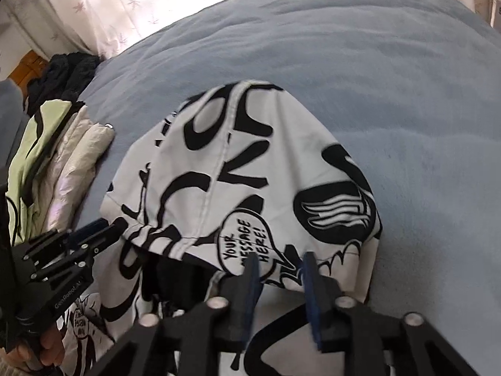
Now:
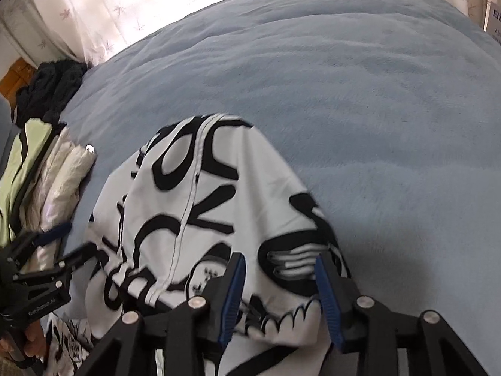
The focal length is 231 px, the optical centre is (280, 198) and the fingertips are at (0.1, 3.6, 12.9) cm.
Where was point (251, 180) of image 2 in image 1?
[285, 136]
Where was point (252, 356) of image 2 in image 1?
[286, 312]
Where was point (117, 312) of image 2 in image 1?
[133, 279]
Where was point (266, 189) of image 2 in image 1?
[298, 144]
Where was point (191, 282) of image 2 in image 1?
[222, 234]
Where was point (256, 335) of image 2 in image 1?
[291, 286]
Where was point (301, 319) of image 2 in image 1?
[339, 264]
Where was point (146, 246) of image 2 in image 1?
[172, 203]
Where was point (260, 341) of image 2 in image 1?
[296, 292]
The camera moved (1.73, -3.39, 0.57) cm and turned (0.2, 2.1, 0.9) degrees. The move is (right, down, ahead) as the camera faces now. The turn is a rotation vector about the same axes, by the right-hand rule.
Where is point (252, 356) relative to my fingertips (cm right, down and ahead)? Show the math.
Match in image 1: (286, 312)
Lens distortion: too large to triangulate
Depth by eye ≈ 12.4 cm
Right of the camera ≈ -1.8 cm
Down from the camera ≈ 10.3 cm
Offset = (right, down, depth) - fingertips = (-1.8, 10.3, 12.4) - (0.1, 3.6, 12.9) = (-1.9, 6.7, -0.5) cm
Would the fingertips close on that exact spot? no
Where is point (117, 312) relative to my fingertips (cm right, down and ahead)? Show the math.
Match in image 1: (133, 279)
Lens distortion: too large to triangulate
Depth by eye ≈ 16.3 cm
Right of the camera ≈ -16.0 cm
Down from the camera ≈ 11.1 cm
Offset = (right, down, depth) - fingertips = (-16.0, 11.1, 16.3) - (0.1, 3.6, 12.9) = (-16.1, 7.5, 3.4) cm
Would the fingertips close on that exact spot? no
